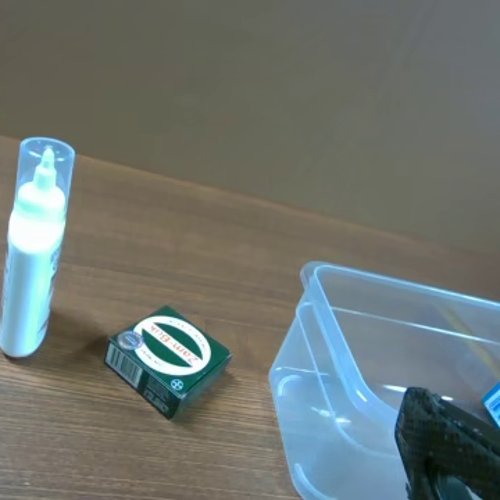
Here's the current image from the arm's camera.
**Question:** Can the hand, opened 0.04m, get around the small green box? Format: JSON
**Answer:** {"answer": false}

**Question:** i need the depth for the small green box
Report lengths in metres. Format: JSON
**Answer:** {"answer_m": 0.299}

